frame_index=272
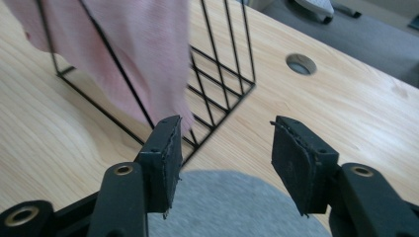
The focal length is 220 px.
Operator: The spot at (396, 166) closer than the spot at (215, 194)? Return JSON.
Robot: {"answer": false}
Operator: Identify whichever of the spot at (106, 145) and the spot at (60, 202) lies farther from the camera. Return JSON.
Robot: {"answer": "spot at (106, 145)"}
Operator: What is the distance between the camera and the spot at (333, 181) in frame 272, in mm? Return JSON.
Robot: {"answer_mm": 69}
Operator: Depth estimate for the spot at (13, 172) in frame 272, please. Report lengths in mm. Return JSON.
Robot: {"answer_mm": 190}
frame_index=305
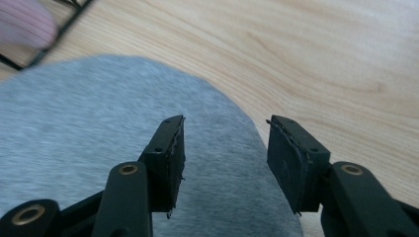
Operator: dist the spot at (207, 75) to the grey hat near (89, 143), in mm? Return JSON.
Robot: {"answer_mm": 86}
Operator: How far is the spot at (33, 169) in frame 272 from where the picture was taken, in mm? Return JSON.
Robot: {"answer_mm": 194}
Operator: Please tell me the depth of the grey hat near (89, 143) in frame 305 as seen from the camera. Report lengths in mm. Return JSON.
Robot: {"answer_mm": 130}
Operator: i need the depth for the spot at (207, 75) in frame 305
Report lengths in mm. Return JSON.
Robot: {"answer_mm": 147}
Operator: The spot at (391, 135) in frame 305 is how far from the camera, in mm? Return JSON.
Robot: {"answer_mm": 131}
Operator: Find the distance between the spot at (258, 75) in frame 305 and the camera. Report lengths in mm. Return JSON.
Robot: {"answer_mm": 146}
